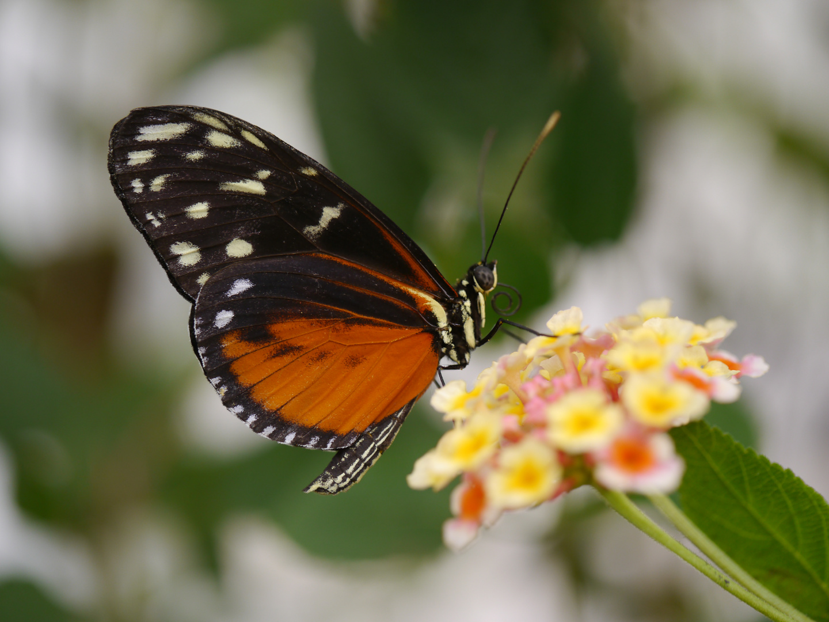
1. Out of the spot at pixel (759, 503) and the spot at pixel (132, 145), which one is the farther away?
spot at pixel (132, 145)
2. How far back from the lens is the yellow floret at (662, 401)? In cm, please. Just the number.
9.0
3. What's the z-distance of the lantana flower cluster from the camera? In cm, please. Just the number.
9.0
4. Where along the depth axis is the spot at pixel (783, 528), counting from the camera? In cm, please. Just the number.
9.6
5. Tell me the distance from the camera to the spot at pixel (755, 496). In cm, please. Just the number.
9.7
6. What's the straight distance from the spot at pixel (783, 528) over to the yellow floret at (662, 401)? In cm, please. Just the number.
2.0
7. Distance between the lantana flower cluster at (578, 413) and the spot at pixel (755, 496) please
In cm, please. Just the number.
2.2
